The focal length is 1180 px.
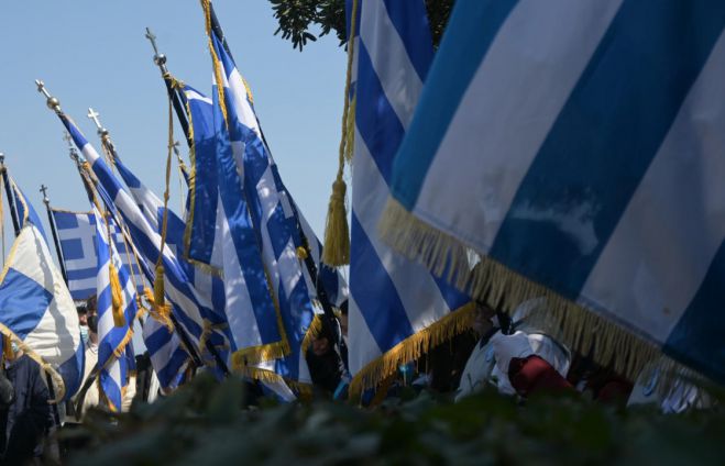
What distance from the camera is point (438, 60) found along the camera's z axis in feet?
11.5

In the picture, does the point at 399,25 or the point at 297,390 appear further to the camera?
the point at 297,390

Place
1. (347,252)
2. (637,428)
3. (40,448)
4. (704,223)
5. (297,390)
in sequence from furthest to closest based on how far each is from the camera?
(40,448) → (297,390) → (347,252) → (704,223) → (637,428)

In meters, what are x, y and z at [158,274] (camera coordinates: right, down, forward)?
(-1.64, 0.33, 9.55)

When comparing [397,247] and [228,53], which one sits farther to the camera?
[228,53]

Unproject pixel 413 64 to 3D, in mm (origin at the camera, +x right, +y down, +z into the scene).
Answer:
(240, -801, 5609)

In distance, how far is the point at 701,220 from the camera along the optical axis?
3.22 m

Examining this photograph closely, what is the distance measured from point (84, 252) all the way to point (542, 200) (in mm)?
12983

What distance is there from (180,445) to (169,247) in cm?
1039

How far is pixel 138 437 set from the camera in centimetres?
138

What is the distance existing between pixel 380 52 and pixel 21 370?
6406 mm

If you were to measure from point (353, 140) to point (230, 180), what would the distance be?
3.08 meters

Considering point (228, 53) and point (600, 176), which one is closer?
point (600, 176)

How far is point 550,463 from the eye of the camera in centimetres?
119

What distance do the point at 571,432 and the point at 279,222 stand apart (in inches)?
267

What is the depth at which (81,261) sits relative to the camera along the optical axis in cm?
1553

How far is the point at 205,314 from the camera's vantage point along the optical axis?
1045 centimetres

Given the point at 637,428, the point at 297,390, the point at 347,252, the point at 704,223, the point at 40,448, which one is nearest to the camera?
the point at 637,428

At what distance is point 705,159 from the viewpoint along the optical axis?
10.7ft

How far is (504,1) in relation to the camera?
3441 millimetres

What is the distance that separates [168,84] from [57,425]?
11.2ft

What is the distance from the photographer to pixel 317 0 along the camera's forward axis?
861 centimetres

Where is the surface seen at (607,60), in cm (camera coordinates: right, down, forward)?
(70, -49, 335)
